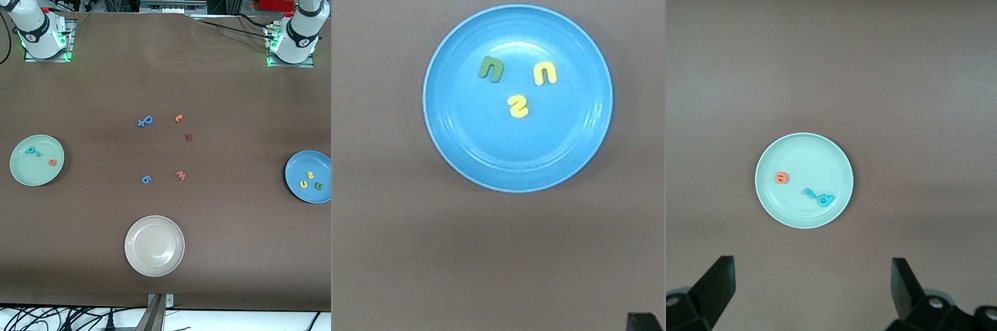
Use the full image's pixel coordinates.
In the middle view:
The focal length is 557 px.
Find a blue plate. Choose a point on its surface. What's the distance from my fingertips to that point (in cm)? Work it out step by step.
Where the fingertips would meet: at (464, 325), depth ≈ 16.4 cm
Blue plate: at (467, 154), depth ≈ 59.9 cm
Ahead = object depth − fingertip depth = 59.9 − 16.4 = 43.5 cm
Right of the fingertips ≈ -2.5 cm
Down from the fingertips ≈ -2.0 cm
Total distance = √(ahead² + right² + down²) = √(43.5² + (-2.5)² + (-2.0)²) = 43.6 cm
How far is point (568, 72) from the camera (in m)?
0.590
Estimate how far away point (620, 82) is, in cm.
59.7
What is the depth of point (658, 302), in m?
0.631
